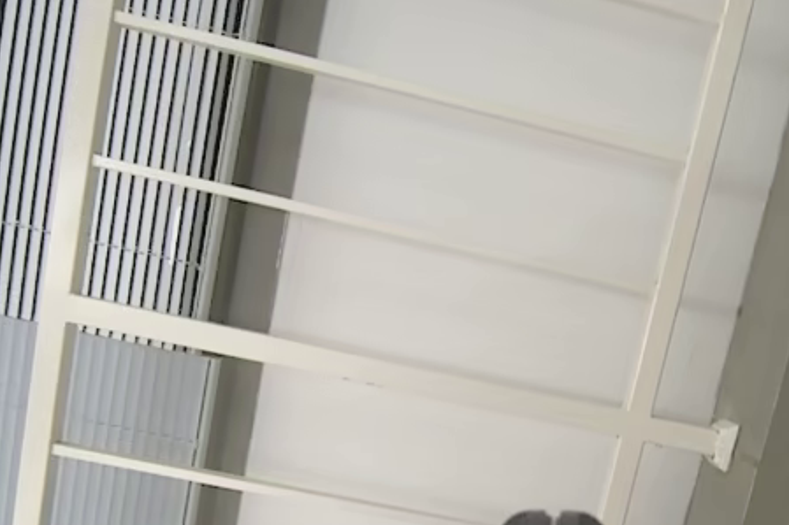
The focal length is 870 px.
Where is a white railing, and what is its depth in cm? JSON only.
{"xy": [626, 420], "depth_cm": 121.3}
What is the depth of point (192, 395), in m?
1.170
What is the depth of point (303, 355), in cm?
114.0
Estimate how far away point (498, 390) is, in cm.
118.9
